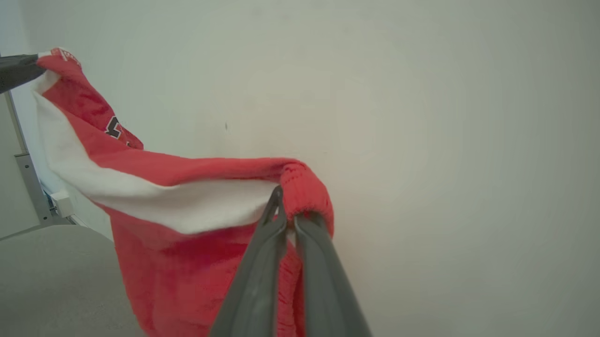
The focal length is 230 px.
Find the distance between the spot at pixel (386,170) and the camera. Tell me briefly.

Somewhere near 0.264 meters.

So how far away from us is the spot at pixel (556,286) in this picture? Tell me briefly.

The camera is 0.202 meters from the spot at pixel (556,286).

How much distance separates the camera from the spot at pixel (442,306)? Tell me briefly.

Maybe 0.263 meters.

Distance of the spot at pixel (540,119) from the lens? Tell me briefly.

I'd say 0.186 meters.

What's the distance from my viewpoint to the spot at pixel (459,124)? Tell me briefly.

Estimated at 0.219 meters.

